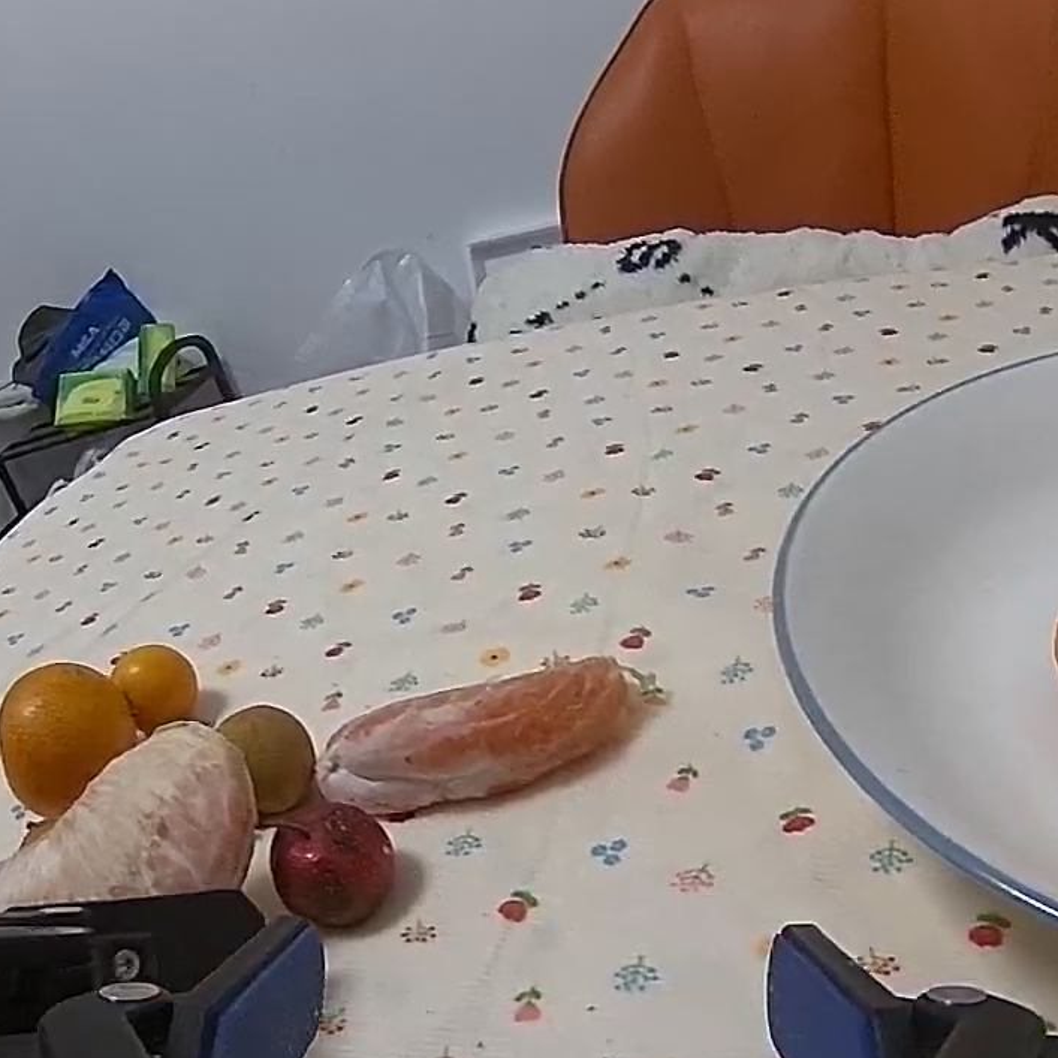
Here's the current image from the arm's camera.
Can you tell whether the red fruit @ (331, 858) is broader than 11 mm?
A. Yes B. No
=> A. Yes
